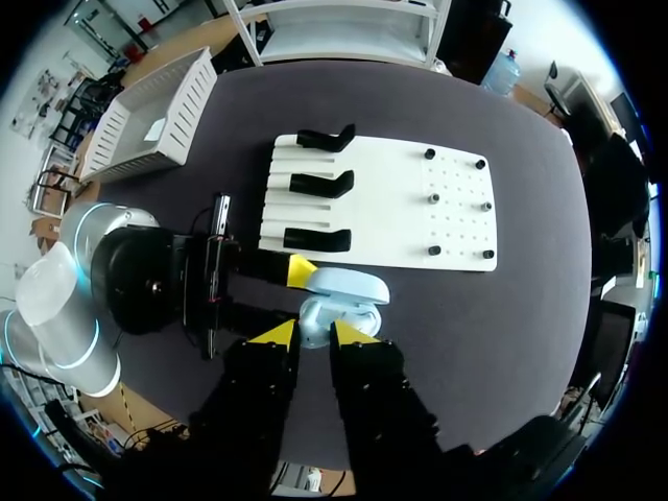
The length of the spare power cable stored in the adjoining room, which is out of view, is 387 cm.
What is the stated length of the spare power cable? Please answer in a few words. It is 387 cm.
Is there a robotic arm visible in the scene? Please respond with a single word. Yes
Which one is closer to the lens, the case at [344, 291] or the white board at [418, 208], in this image? the case
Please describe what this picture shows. A wide-angle view shows robotic grippers with yellow tips around a light-blue and white rounded object on a dark table, with a white board holding black pieces and pegs, and a white basket nearby.
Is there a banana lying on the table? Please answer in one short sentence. No, there is no banana on the table.
So which is further, the spot at [458, 401] or the spot at [337, 305]? the spot at [458, 401]
